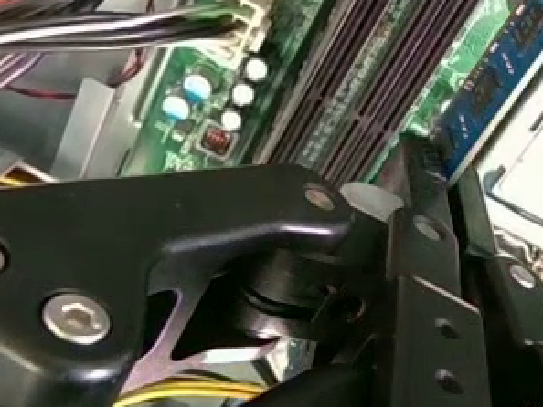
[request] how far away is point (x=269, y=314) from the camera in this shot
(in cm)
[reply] about 11.4 centimetres
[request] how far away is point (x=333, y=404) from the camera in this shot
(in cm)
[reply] about 8.3 centimetres
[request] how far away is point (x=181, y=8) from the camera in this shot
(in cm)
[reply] about 17.3 centimetres
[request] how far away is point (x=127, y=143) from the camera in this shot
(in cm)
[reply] about 24.4 centimetres
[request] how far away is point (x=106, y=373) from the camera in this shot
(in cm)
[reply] about 7.3 centimetres
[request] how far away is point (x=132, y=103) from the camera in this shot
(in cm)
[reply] about 23.7 centimetres
